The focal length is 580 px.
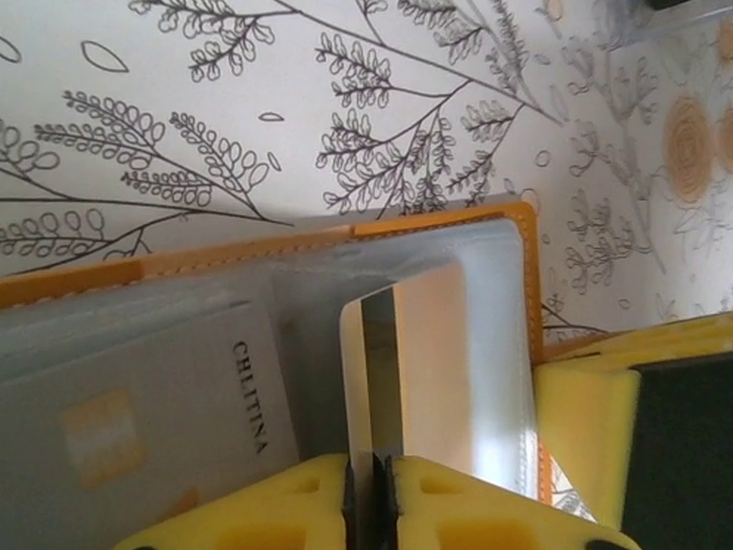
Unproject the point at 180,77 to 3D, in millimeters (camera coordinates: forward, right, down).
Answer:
(94, -31, -33)

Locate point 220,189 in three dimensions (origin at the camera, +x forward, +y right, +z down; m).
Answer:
(0.099, -0.025, -0.015)

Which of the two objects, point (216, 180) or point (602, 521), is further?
point (602, 521)

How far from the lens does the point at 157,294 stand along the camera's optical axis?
8.7 cm

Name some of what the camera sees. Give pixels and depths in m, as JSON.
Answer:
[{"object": "beige card", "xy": [437, 361], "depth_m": 0.122}]

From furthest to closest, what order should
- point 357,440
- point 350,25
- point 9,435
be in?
point 350,25
point 357,440
point 9,435

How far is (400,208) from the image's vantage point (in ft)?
0.411

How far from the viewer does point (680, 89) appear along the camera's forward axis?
20.3 cm

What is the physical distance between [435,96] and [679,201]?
124 millimetres

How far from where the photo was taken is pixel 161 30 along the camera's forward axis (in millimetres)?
92

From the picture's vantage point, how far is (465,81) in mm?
136

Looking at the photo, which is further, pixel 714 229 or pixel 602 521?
pixel 714 229

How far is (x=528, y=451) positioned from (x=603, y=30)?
12.4 cm

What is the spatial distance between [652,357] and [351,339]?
0.068m

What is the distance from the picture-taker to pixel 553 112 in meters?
0.158

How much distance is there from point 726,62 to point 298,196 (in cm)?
20.6

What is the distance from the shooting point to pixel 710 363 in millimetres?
104

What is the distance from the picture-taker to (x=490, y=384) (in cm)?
13.8
